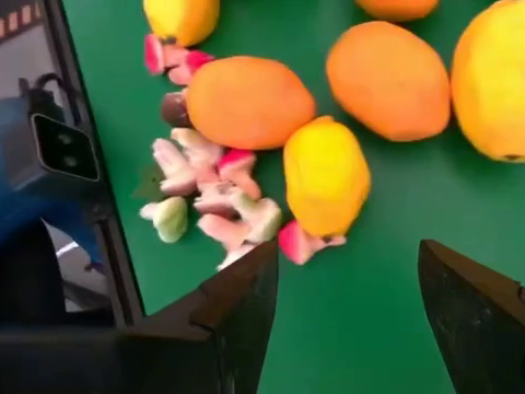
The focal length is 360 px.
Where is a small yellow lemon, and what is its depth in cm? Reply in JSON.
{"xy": [325, 176], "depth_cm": 19.4}
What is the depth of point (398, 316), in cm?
21.7
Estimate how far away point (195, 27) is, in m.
0.260
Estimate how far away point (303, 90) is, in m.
0.219
